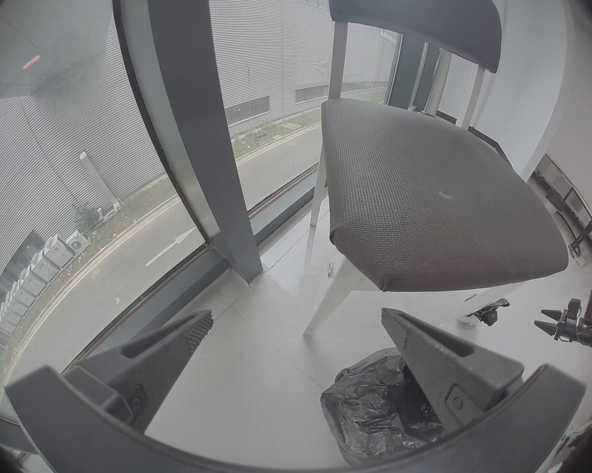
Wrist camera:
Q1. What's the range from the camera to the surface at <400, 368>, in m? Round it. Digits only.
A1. 0.21

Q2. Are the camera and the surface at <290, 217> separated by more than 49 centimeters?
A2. Yes.

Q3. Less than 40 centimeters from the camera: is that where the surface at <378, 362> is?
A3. Yes.

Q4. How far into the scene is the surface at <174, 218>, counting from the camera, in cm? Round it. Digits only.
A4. 39

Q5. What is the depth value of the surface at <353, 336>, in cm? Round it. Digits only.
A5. 45

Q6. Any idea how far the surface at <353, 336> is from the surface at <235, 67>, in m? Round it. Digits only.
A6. 0.71

